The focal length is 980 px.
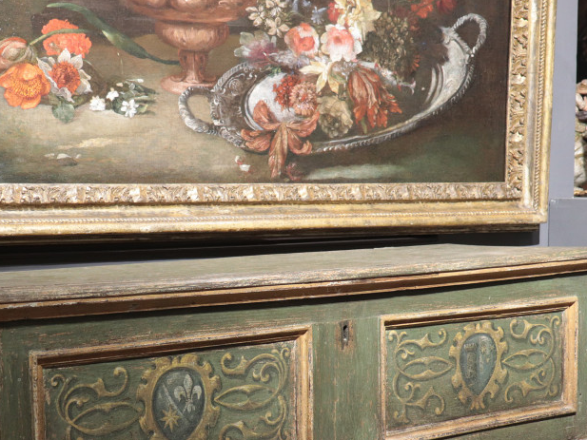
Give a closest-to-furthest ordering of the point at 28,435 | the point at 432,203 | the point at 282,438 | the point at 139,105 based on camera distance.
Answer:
the point at 28,435 < the point at 282,438 < the point at 139,105 < the point at 432,203

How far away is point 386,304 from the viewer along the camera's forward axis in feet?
7.11

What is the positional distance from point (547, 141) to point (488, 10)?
0.45 m

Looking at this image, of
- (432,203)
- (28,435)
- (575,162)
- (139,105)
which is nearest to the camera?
(28,435)

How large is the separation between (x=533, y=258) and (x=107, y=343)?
1.11 meters

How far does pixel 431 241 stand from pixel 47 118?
1244mm

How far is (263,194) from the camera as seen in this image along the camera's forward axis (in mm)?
2642

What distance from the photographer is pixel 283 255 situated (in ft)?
8.34

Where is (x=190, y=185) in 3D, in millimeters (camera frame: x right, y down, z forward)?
(-267, -89, 2537)

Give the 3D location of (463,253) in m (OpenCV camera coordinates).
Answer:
(0.43, 0.08, 2.50)

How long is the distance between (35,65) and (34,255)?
1.53 feet

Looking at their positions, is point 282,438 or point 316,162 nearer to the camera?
point 282,438

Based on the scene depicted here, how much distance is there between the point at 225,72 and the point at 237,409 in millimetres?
1005

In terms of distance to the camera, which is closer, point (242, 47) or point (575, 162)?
point (242, 47)

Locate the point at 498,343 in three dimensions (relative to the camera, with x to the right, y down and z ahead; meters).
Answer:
(0.49, 0.30, 2.36)

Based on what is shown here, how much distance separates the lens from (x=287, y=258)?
2.43m

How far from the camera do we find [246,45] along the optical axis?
8.61 ft

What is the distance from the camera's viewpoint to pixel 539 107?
3.13 metres

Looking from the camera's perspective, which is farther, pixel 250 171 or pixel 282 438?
pixel 250 171

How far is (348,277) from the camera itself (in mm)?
2061

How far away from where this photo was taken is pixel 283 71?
2.69 metres

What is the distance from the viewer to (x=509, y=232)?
3200 mm

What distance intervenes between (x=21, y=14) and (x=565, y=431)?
1.68 m
